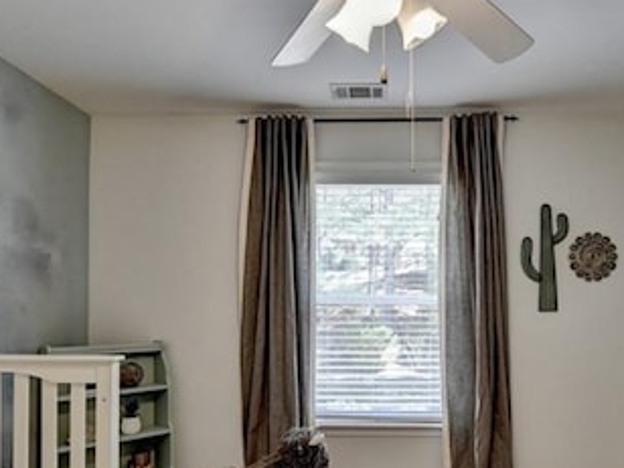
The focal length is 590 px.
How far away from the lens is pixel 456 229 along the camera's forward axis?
3.18 m

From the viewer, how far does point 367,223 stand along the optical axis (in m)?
3.40

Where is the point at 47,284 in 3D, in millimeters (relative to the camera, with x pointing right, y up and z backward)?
(-1318, -281, -3242)

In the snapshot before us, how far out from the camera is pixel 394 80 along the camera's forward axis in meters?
2.93

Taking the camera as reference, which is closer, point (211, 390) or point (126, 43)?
point (126, 43)

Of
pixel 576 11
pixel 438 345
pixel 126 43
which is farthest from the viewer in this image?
pixel 438 345

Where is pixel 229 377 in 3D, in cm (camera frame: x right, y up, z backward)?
(-46, -83, -340)

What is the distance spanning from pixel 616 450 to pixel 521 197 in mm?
1539

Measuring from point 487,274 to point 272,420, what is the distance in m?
1.41

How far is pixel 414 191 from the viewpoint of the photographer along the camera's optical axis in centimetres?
337

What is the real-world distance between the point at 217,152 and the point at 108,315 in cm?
112

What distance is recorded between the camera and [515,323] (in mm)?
3133

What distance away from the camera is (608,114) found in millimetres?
3204

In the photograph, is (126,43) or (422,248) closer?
(126,43)

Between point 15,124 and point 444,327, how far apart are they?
2.30m

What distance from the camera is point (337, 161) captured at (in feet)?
11.3

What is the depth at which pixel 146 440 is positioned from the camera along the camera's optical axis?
332 centimetres

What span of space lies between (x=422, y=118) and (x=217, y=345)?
1745 millimetres

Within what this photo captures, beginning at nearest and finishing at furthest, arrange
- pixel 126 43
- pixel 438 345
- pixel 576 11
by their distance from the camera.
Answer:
pixel 576 11 < pixel 126 43 < pixel 438 345

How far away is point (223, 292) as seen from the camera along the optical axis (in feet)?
11.4

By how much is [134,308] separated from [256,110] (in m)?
1.32

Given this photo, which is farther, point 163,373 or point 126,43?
point 163,373

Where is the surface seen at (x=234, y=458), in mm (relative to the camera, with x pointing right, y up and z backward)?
(-437, -1290, -3324)
